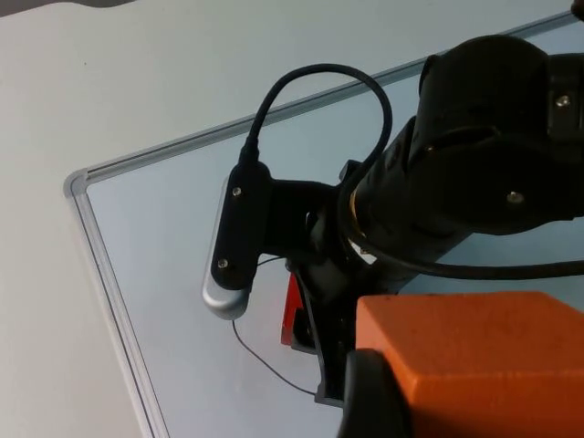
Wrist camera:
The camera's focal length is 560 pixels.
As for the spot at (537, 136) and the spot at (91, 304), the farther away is the spot at (91, 304).
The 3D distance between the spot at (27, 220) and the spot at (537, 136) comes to 42.5 centimeters.
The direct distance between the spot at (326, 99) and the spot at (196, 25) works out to 16.9 centimeters.
